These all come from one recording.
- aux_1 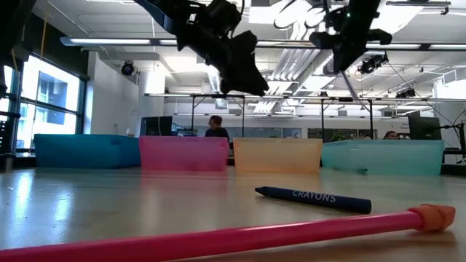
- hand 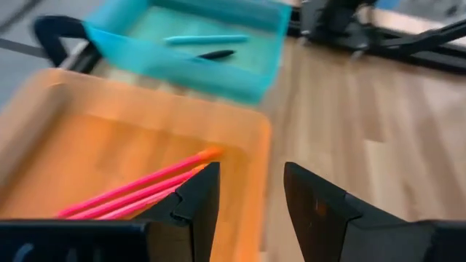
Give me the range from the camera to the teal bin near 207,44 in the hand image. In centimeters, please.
39.7

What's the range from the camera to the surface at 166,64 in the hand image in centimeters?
31.3

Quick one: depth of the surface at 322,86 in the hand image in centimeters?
38.4

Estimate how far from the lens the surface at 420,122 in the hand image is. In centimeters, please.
37.0

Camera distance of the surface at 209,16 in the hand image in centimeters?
43.2

